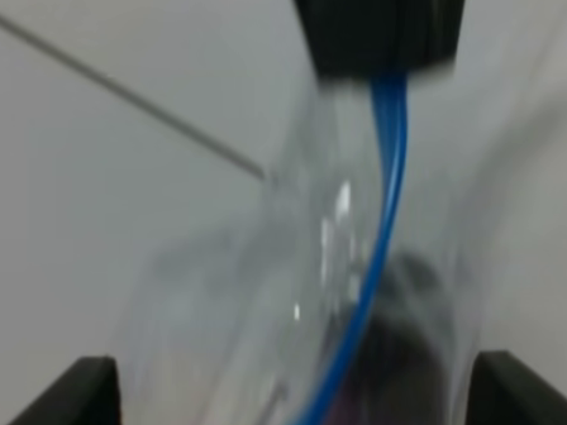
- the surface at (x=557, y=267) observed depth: 10.6 in
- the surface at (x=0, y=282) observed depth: 14.1 in
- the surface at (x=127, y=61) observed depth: 15.5 in
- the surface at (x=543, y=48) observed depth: 13.1 in
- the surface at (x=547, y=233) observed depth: 11.0 in
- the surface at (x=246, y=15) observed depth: 16.4 in
